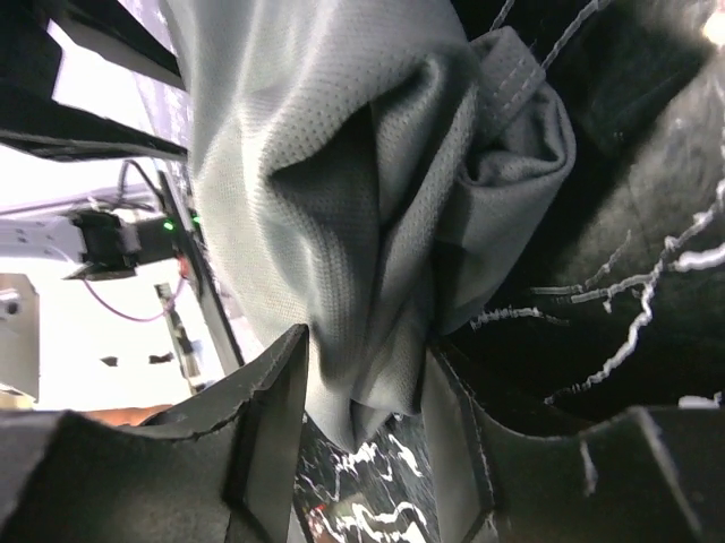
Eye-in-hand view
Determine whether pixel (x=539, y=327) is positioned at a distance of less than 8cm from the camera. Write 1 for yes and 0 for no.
0
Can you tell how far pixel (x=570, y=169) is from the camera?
8.8cm
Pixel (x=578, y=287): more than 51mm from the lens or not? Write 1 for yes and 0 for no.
1
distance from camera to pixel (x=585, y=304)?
9.8cm
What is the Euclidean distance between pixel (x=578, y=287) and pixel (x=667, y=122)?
3.7cm
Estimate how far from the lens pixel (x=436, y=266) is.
11.4cm
